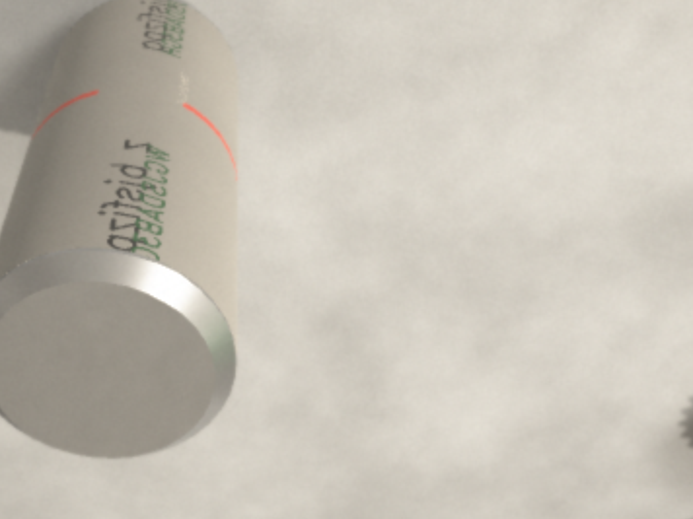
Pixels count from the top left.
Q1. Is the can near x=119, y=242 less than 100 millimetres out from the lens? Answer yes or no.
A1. no

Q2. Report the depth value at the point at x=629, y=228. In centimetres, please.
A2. The point at x=629, y=228 sits about 35.7 centimetres away.

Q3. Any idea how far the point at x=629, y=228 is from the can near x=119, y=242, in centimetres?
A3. approx 20.7 centimetres

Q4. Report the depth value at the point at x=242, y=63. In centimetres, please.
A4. 31.3 centimetres from the camera.

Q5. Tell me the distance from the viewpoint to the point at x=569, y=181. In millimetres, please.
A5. Depth: 346 millimetres.

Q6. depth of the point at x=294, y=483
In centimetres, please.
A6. It's about 41.2 centimetres away.

